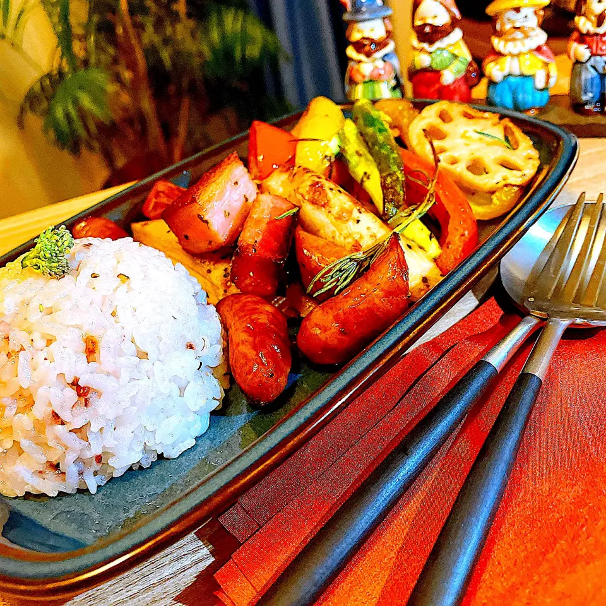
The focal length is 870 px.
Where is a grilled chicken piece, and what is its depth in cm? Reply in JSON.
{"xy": [346, 221], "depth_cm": 33.3}
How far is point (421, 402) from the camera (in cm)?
30.3
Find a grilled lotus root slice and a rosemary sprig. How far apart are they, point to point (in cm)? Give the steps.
Grilled lotus root slice: pixel (475, 146), depth ≈ 37.1 cm
Rosemary sprig: pixel (368, 257), depth ≈ 31.9 cm
Difference in the image plane ≈ 7.0 cm
Depth difference = 37.1 - 31.9 = 5.2 cm
Total distance = √(difference in the image plane² + depth difference²) = √(7.0² + 5.2²) = 8.7 cm
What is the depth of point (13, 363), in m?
0.289
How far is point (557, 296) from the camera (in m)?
0.327
